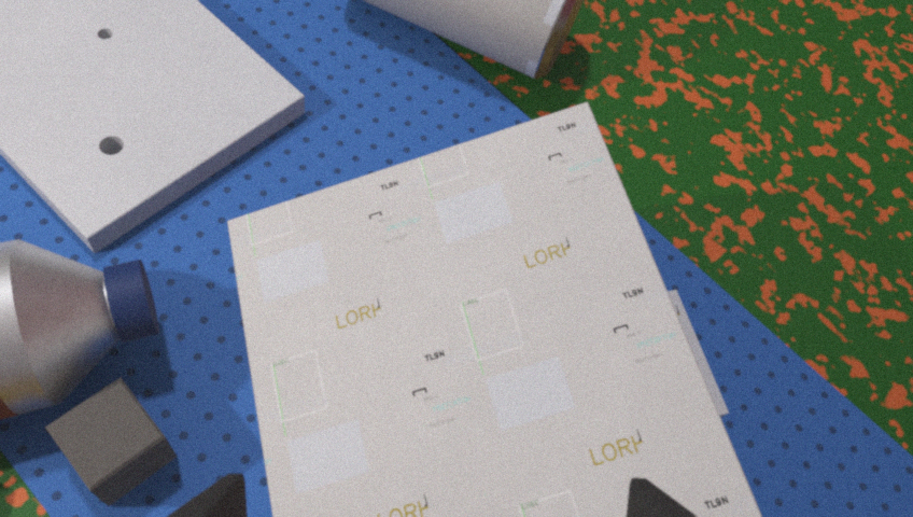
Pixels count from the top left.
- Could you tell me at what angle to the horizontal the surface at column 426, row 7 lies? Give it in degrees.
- 88°
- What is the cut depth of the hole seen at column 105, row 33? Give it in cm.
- 0.5 cm
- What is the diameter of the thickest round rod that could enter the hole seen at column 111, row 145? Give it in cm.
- 1.1 cm
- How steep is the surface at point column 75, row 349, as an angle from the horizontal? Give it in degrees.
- 68°
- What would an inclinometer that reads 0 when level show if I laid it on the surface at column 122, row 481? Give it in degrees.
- 90°
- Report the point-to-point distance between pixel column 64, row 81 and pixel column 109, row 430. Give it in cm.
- 17.9 cm
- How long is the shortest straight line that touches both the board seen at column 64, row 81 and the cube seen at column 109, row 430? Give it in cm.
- 7.2 cm
